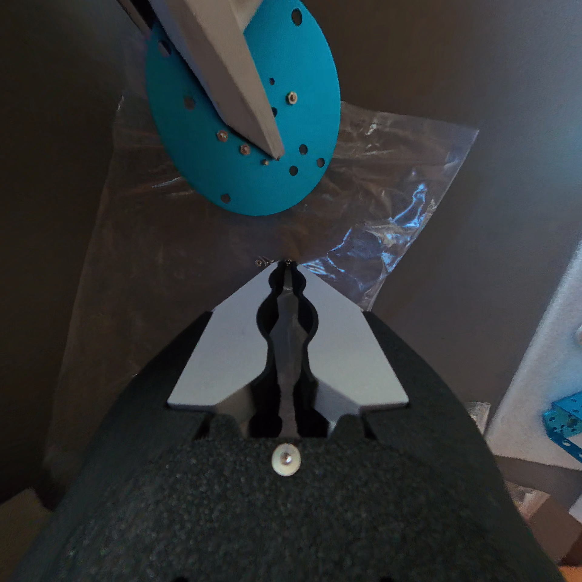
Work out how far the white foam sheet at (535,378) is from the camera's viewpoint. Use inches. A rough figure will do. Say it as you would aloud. Seven inches.
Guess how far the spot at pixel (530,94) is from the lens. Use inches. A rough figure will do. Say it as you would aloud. Five inches.
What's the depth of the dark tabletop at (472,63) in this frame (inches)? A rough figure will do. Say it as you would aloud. Five inches.
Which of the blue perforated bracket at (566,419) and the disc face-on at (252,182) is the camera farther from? The blue perforated bracket.
